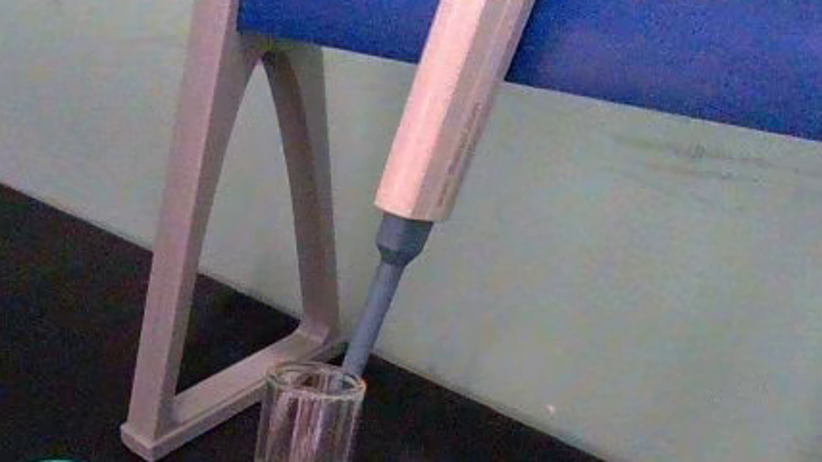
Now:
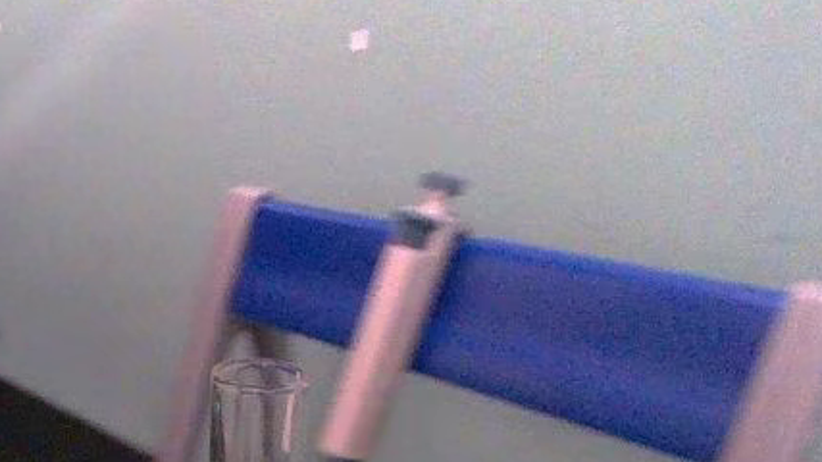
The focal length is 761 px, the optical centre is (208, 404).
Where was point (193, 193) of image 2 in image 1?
out of view
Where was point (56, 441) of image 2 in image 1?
[48, 244]
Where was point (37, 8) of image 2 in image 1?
out of view
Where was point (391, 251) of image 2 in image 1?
out of view
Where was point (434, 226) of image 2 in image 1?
out of view
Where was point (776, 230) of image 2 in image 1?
out of view
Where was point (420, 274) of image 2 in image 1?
out of view
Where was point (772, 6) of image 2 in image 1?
out of view
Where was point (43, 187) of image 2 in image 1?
out of view
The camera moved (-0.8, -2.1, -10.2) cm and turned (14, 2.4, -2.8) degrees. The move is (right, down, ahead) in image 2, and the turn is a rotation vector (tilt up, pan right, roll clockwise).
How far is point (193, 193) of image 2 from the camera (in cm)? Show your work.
Same point in image 1: out of view, so can't triangulate
Depth ≈ 60.9 cm
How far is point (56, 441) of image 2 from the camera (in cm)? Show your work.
Same point in image 1: (48, 244)
Lens distortion: small
Without the rotation = (48, 244) rotated by (-14, -2.4, 2.8) degrees = (22, 423)
Shift in x = 22 − 56 = -34 px
Pixels from centre = 22 − 208 = -186 px
Depth = (focal length × move right − pixels from centre × move ahead) ÷ shift = (761 × (-0.8) − (-186) × (-10.2)) ÷ (-34) = (-608.8 − 1897.2) ÷ (-34) = -2506 ÷ (-34) = 73.7 cm
